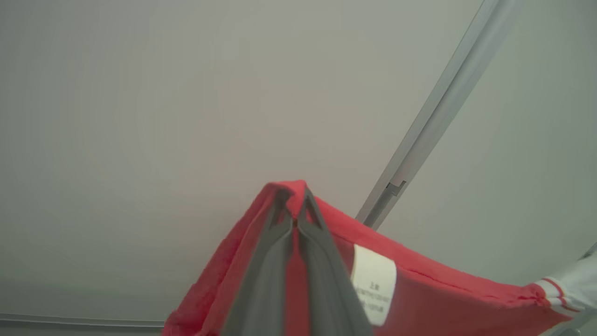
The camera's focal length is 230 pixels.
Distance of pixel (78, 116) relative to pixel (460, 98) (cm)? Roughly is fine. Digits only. 51
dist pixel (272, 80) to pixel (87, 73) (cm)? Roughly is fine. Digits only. 19
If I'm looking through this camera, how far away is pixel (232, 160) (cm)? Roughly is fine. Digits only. 30
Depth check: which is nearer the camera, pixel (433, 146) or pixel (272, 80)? pixel (272, 80)
